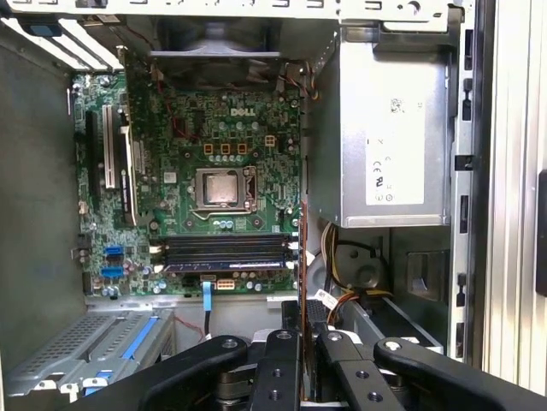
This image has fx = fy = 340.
Operator: Is the processor located at (220, 187) more in the foreground than the grey power supply located at (385, 136)?
Robot: nope
Operator: What depth would a depth sensor at the camera report for the spot at (326, 84), in cm? Reply in plain English.
Robot: About 27.7 centimeters.
Operator: Need depth of the spot at (361, 57) from the camera. [cm] Reply in plain English.
Robot: The spot at (361, 57) sits about 23.3 centimeters away.
Operator: How far off is the spot at (106, 287) from whoever took this picture, in cm? Reply in plain English.
Robot: 37.6 centimeters.
Operator: So how far away from us is the spot at (161, 228) in this picture, in cm? Reply in plain English.
Robot: I'd say 37.6 centimeters.
Operator: Is the spot at (26, 217) in front of the spot at (468, 65), as seen from the camera?
Robot: nope
Operator: Need depth of the spot at (56, 38) from the camera. [cm] Reply in plain English.
Robot: Somewhere near 27.9 centimeters.
